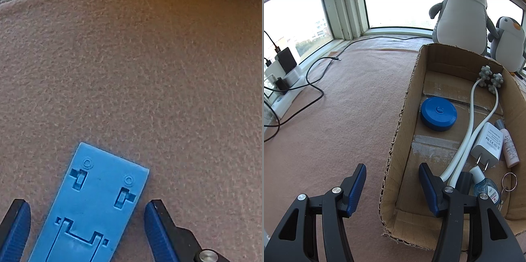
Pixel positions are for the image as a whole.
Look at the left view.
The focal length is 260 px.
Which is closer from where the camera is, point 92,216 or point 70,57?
point 92,216

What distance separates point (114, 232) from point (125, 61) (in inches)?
3.65

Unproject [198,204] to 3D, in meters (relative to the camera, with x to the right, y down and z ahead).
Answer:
(0.036, 0.037, 0.129)

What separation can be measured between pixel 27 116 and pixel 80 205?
5.7 centimetres

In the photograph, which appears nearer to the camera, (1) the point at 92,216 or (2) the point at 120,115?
(1) the point at 92,216

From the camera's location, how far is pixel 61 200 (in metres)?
0.12

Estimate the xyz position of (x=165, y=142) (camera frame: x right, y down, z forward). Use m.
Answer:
(0.018, 0.006, 0.136)

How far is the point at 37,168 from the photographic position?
12.8cm

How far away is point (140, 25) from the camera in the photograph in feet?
0.51

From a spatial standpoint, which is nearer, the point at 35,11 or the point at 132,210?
the point at 132,210

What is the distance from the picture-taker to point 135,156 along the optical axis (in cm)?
13.3

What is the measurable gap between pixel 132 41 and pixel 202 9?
58 millimetres

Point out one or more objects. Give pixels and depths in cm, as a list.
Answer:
- flat blue phone stand (86, 224): 11.7 cm

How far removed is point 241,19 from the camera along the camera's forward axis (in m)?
0.16

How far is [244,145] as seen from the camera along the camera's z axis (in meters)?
0.14

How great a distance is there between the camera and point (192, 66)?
0.15 meters

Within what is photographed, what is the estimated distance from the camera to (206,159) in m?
0.14
